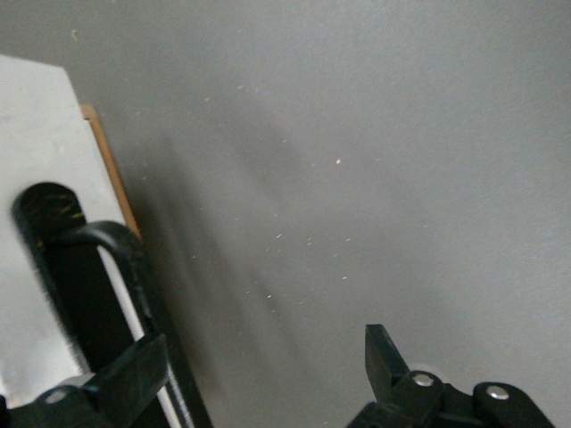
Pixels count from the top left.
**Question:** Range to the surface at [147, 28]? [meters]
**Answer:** Approx. 0.270 meters

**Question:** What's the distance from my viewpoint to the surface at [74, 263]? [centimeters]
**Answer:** Approx. 16.5 centimeters

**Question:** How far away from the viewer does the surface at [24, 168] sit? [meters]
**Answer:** Approx. 0.156 meters

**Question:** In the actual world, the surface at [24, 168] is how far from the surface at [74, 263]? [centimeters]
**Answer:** Approx. 4.8 centimeters

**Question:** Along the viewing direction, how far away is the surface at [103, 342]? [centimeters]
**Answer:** Approx. 17.1 centimeters

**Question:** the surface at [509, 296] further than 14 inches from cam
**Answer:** No

